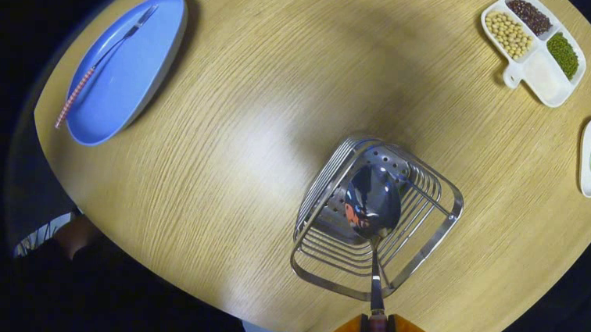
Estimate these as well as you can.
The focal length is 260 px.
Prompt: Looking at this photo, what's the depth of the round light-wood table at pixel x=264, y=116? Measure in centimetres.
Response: Roughly 22.7 centimetres.

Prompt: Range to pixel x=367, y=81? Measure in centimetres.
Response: Pixel x=367, y=81 sits about 21.1 centimetres away.

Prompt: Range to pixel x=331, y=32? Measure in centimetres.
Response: Pixel x=331, y=32 sits about 20.6 centimetres away.

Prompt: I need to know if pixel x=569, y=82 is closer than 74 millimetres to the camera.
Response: No

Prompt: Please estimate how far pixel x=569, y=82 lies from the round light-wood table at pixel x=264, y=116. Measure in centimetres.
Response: About 33.2 centimetres, straight-line.

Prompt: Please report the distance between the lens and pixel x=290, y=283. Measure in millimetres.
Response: It's roughly 257 millimetres from the lens.

